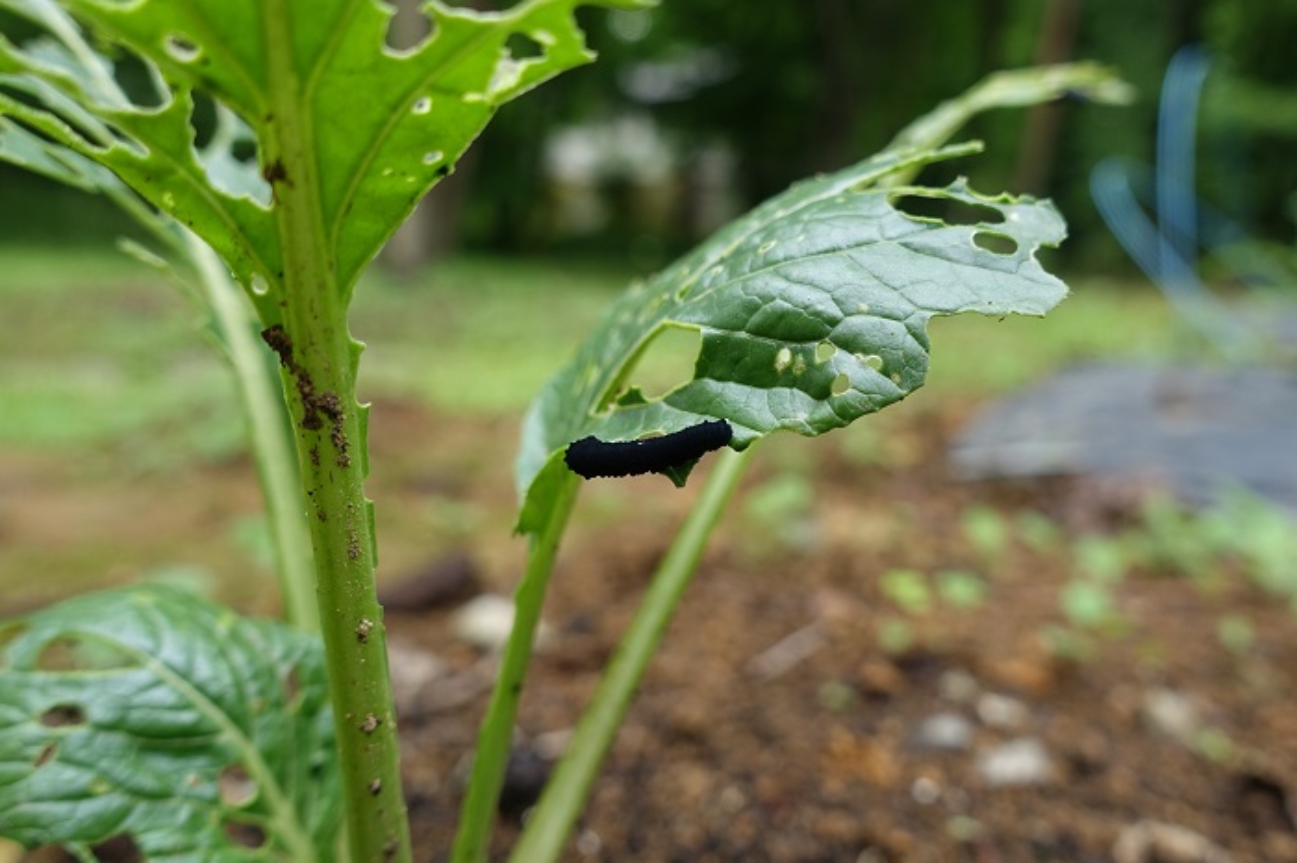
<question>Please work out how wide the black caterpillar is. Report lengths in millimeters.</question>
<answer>around 3 millimeters</answer>
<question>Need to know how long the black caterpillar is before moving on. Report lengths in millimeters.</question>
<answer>around 17 millimeters</answer>
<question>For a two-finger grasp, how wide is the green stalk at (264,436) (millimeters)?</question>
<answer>around 5 millimeters</answer>
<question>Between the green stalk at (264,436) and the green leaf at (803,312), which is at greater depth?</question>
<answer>the green stalk</answer>
